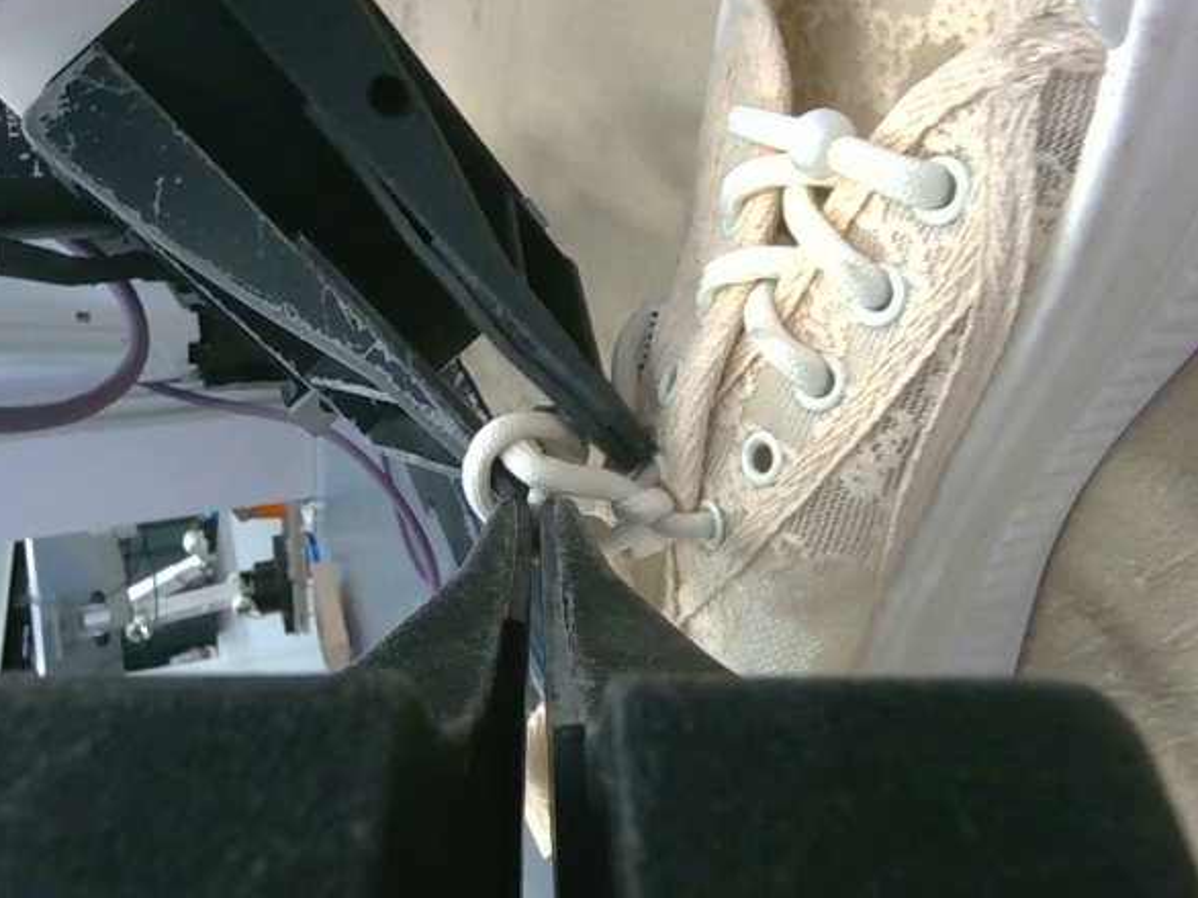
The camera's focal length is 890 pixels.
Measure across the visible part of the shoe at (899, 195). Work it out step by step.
Real size ≈ 8.7 cm
Edge pixels: (713, 82), (1177, 365)
Size in pixels = √((1177 − 713)² + (365 − 82)²) = 543 px
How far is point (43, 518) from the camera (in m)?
1.100
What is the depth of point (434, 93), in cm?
18.7
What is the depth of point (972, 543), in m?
0.144
